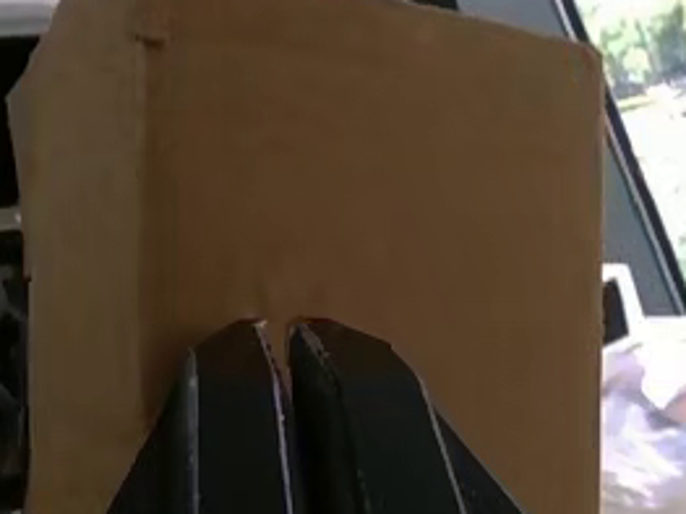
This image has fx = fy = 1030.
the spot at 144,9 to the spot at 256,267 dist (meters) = 0.028
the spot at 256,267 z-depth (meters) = 0.105
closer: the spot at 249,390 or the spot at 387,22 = spot at 249,390
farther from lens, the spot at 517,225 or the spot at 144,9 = spot at 517,225
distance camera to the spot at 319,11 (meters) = 0.114
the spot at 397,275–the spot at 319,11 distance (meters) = 0.030
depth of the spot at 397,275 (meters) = 0.117
